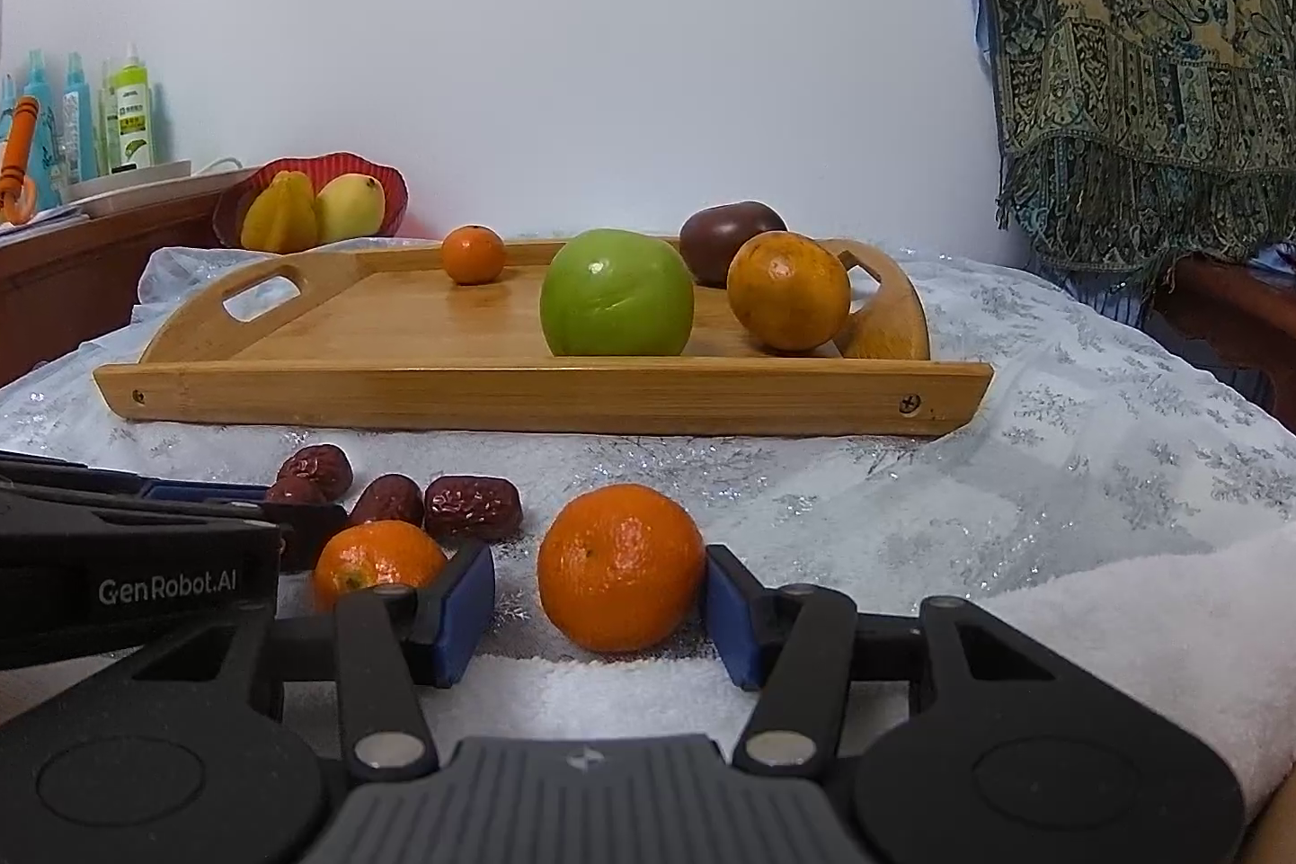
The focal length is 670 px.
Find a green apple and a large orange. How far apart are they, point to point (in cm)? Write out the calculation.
Green apple: pixel (618, 291), depth ~ 23.0 cm
Large orange: pixel (623, 555), depth ~ 14.1 cm
Offset across the image ~ 7.0 cm
Depth offset = 23.0 - 14.1 = 8.9 cm
Total distance = sqrt(offset across the image**2 + depth offset**2) = sqrt(7.0**2 + 8.9**2) = 11.3 cm
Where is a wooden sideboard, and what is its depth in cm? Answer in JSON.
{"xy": [23, 324], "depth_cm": 41.1}
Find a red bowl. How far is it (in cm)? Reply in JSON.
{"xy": [234, 218], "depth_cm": 63.9}
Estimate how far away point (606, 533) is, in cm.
14.5
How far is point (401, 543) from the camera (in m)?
0.147
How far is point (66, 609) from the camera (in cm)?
7.0
